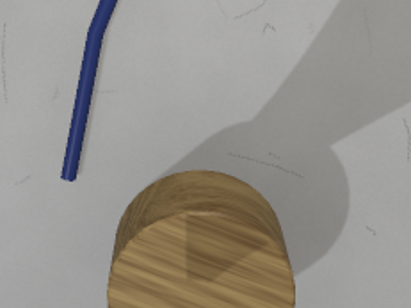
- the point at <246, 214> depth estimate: 22 cm
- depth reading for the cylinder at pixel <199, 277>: 22 cm
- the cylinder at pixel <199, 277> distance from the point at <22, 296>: 6 cm
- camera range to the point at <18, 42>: 23 cm
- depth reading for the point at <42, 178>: 24 cm
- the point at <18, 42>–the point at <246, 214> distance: 7 cm
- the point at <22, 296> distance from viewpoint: 25 cm
